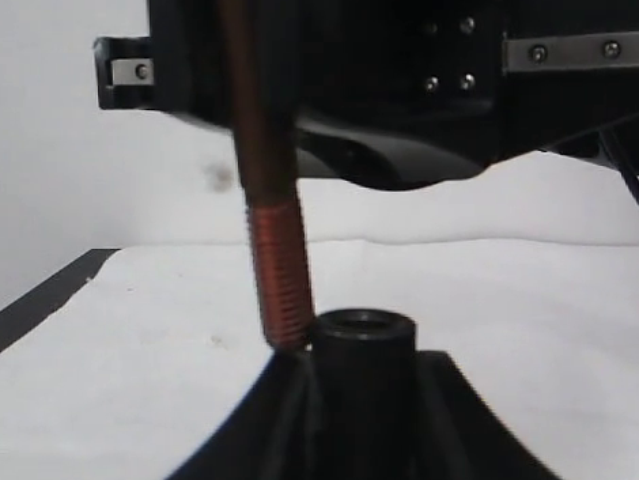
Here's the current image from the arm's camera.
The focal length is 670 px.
depth from camera for the bolt located at (267, 184)
Tell me briefly.
About 11.3 centimetres from the camera.
How far does the camera sit from the black sleeve located at (362, 423)? Tell me briefly.
Its depth is about 10.4 centimetres.
Determine whether pixel (631, 74) or pixel (539, 468) is closer to the camera. Tell me briefly.
Looks like pixel (539, 468).
Can you tell how far pixel (360, 252) is from the camera? Tell me briefly.
Somewhere near 72.3 centimetres.
closest to cam between pixel (234, 339) and pixel (196, 52)? Tell me briefly.
The closer one is pixel (196, 52).
Find how much deeper pixel (97, 227) is than pixel (166, 18) in this image. Tell me briefly.
Around 68.8 centimetres deeper.
